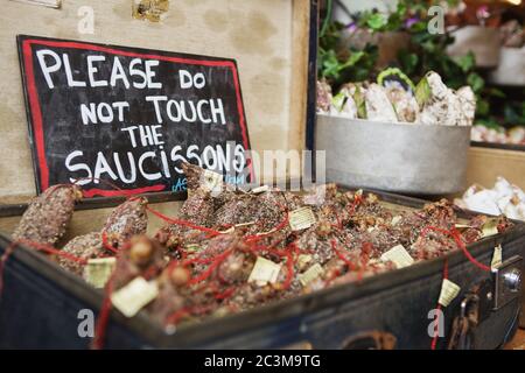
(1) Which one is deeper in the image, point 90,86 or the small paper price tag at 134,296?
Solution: When the small paper price tag at 134,296 and point 90,86 are compared by camera distance, the farther is point 90,86.
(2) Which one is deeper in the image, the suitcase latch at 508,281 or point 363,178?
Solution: When point 363,178 and the suitcase latch at 508,281 are compared by camera distance, the farther is point 363,178.
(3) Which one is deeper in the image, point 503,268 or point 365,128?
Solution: When point 365,128 and point 503,268 are compared by camera distance, the farther is point 365,128.
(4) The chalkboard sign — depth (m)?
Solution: In this image, the depth of the chalkboard sign is roughly 1.36 metres.
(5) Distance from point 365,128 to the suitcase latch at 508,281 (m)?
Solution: The suitcase latch at 508,281 and point 365,128 are 0.45 metres apart.
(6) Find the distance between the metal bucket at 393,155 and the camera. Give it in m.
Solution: The camera's distance to the metal bucket at 393,155 comes out to 1.52 metres.
